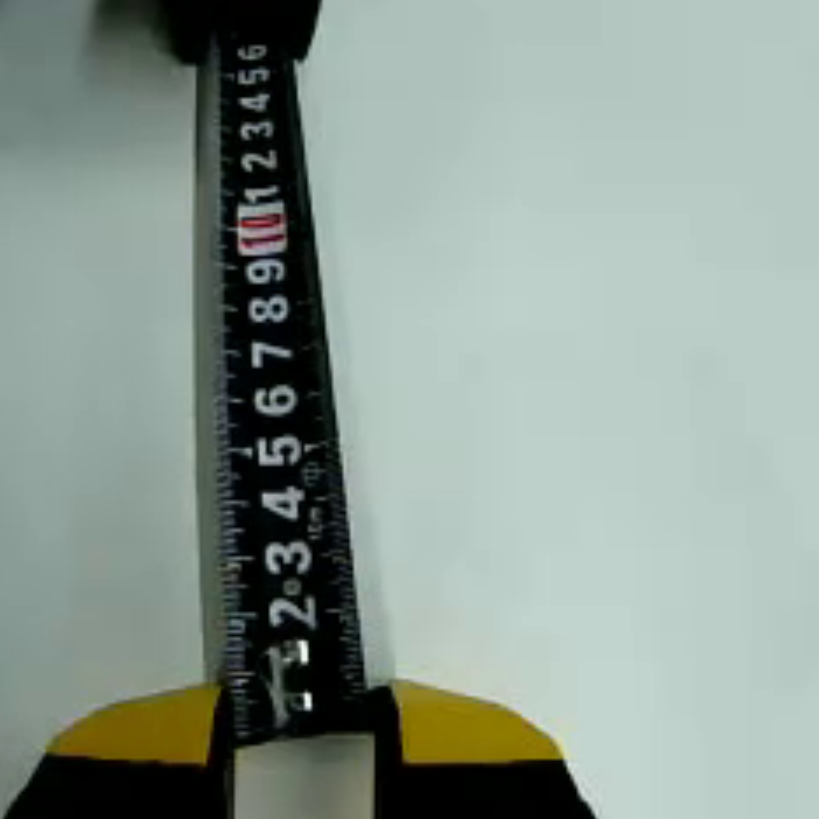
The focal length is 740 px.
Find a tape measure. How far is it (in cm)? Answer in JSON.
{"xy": [292, 673], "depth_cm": 10.8}
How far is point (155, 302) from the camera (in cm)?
16.4
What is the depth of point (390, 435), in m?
0.150
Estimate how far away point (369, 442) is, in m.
0.150
